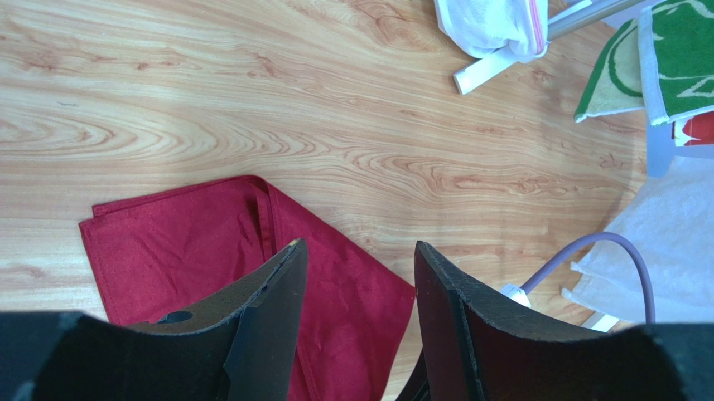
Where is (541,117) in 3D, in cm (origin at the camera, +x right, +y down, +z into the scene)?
(29.8, -14.4, 59.7)

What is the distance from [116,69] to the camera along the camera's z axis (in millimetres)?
311

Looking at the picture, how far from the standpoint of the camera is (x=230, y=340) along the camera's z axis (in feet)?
0.210

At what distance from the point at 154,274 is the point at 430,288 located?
0.962ft

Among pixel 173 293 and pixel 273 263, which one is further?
pixel 173 293

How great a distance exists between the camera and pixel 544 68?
23.79 inches

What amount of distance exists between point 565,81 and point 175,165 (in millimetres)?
638

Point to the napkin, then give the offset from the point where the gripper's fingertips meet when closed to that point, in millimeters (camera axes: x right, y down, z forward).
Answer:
(184,241), offset (-162, 16, 183)

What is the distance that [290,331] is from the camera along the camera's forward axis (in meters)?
0.113

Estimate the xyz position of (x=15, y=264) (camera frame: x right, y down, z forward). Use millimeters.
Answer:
(-266, 46, 275)

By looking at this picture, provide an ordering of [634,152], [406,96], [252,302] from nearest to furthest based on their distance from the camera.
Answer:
[252,302], [406,96], [634,152]

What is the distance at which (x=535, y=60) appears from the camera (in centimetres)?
59.5

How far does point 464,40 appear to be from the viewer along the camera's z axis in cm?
46.1

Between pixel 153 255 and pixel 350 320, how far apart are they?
214 mm

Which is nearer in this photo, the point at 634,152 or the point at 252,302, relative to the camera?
the point at 252,302

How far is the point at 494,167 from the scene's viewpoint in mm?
537

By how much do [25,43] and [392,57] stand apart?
35.4 cm

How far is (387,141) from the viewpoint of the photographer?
44.6 cm
